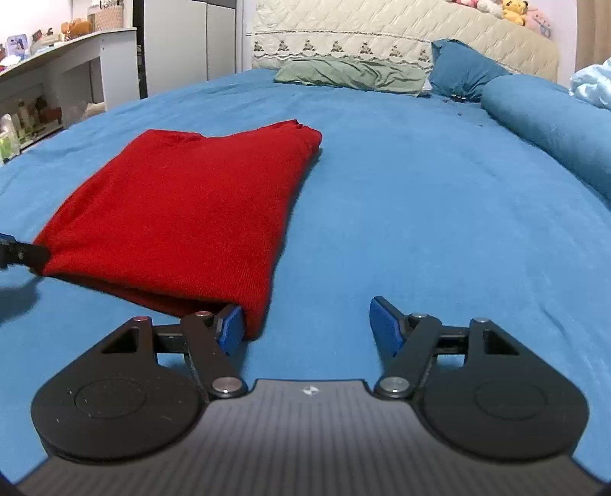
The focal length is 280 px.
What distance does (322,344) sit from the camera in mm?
132

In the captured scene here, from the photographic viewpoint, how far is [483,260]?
0.632ft

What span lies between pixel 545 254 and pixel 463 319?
0.14 m

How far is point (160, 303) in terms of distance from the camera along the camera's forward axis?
0.13 metres

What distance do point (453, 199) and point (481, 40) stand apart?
141.6cm

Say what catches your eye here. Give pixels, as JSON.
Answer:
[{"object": "light blue blanket", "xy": [591, 86]}]

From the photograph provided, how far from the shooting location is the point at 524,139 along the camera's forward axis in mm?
590

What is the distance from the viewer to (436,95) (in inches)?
43.18

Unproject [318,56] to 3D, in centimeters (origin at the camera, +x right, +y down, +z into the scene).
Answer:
(4.4, -97.2, 124.9)

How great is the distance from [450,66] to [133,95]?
4.597ft

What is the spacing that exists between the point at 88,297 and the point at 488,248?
0.972 ft

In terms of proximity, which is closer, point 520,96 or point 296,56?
point 520,96

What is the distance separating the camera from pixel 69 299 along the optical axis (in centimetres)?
12.7

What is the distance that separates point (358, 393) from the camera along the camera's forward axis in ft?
0.19

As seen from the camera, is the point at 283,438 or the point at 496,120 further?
the point at 496,120

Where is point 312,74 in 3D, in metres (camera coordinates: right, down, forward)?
(0.011, -0.682, 1.007)

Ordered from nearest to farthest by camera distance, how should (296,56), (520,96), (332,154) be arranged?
1. (332,154)
2. (520,96)
3. (296,56)

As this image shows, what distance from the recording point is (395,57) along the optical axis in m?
1.16
